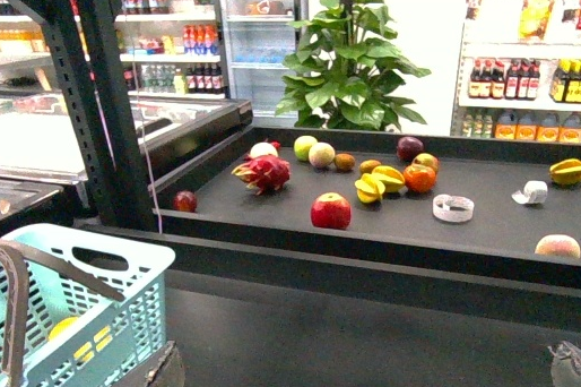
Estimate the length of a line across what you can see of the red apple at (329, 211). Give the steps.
Actual size ≈ 9.0 cm
Edge pixels: (311, 211), (350, 211)
Apparent size = 350 - 311 = 39 px
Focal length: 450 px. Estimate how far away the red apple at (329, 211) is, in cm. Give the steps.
Depth = focal length * actual size / apparent size = 450 * 9.0 / 39 = 103.8 cm
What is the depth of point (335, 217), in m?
1.021
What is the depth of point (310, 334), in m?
0.737
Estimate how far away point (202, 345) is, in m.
0.720
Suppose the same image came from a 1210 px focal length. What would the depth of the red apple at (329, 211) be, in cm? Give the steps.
Depth = focal length * actual size / apparent size = 1210 * 9.0 / 39 = 279.2 cm
